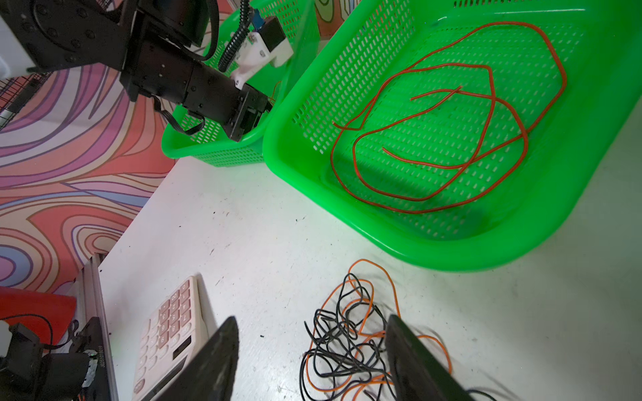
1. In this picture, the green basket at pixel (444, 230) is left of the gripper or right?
right
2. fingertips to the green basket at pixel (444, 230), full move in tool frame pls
right by 13.3 cm, down by 3.7 cm and forward by 12.6 cm
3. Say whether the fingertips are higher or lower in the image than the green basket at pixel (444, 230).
lower
